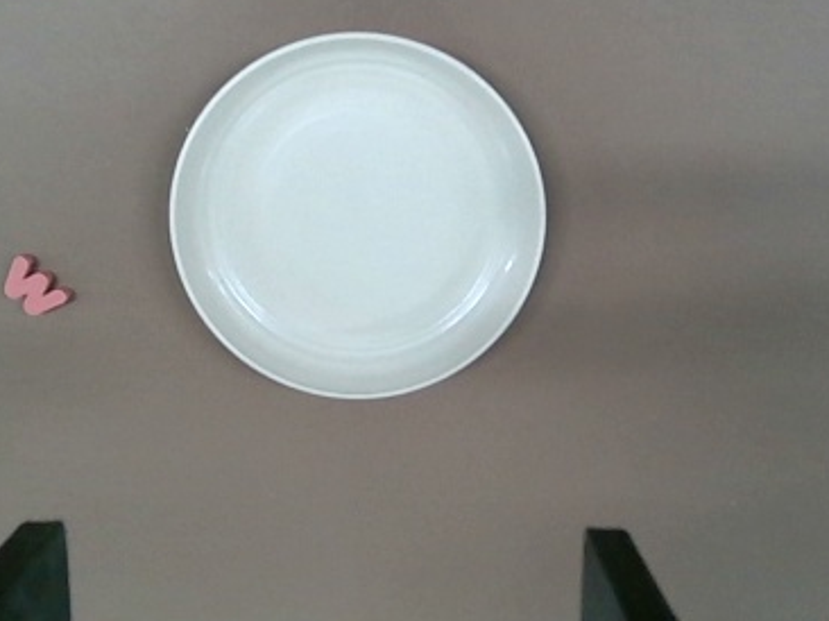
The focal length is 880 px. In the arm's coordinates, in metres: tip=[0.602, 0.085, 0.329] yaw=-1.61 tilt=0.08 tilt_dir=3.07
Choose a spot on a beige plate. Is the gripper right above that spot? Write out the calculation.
Beige plate: at (359, 214)
Where the gripper would land: (366, 220)
Gap right in the picture ≈ -0.004 m
Gap up in the picture ≈ 0.003 m
Picture right, in the arm's axes = (cos(yaw), sin(yaw)) = (cos(-1.61), sin(-1.61)) = (-0.039, -0.999)
Picture up, in the arm's axes = (-sin(yaw), cos(yaw)) = (0.999, -0.039)
Move = gap right × picture right + gap up × picture up = -0.004 × (-0.039, -0.999) + 0.003 × (0.999, -0.039) = (0.003, 0.004) m
Target = tip + move = (0.602, 0.085) + (0.003, 0.004) = (0.605, 0.089) m
Length of the move = √(0.003² + 0.004²) = 0.005 m
Lined up (within 0.02 m)? 0.005 < 0.02, so yes
